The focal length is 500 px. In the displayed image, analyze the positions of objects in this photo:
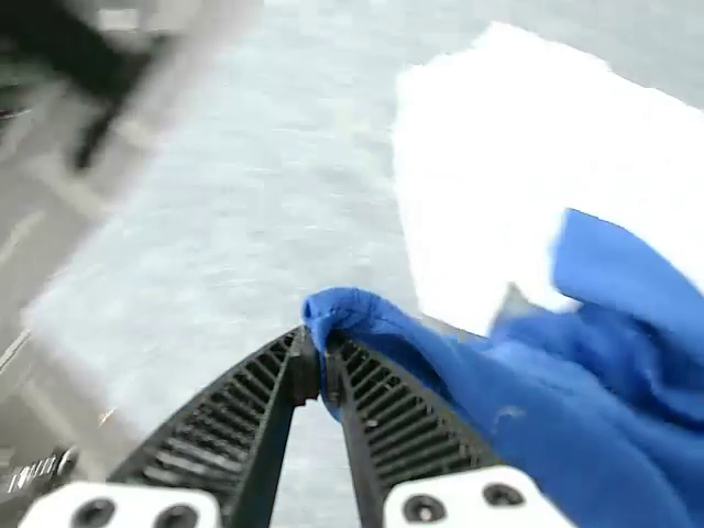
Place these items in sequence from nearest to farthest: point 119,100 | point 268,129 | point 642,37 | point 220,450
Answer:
point 220,450, point 642,37, point 268,129, point 119,100

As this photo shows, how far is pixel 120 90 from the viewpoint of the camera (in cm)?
136.7

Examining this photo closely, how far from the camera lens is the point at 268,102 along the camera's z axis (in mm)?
425

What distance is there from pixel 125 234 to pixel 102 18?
128.7 cm

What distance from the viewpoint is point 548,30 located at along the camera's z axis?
0.354m

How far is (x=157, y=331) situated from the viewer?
40.9 centimetres

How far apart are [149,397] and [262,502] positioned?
0.342 meters

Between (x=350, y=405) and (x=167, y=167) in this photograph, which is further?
(x=167, y=167)

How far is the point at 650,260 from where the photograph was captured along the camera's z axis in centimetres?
26.9

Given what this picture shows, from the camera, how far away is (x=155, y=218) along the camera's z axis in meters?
0.438

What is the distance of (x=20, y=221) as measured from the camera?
4.579 feet

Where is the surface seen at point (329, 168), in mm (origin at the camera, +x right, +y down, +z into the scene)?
(-7, -70, 389)

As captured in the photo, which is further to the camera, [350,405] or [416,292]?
[416,292]

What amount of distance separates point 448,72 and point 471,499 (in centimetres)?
35.2

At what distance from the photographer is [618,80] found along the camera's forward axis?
0.324 meters

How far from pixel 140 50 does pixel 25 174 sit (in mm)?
483

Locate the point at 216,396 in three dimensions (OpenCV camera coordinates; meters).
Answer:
(-0.025, 0.028, 0.103)

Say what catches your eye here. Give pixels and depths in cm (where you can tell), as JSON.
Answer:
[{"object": "blue shirt", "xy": [528, 408]}, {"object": "white shirt", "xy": [550, 165], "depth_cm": 32.6}]
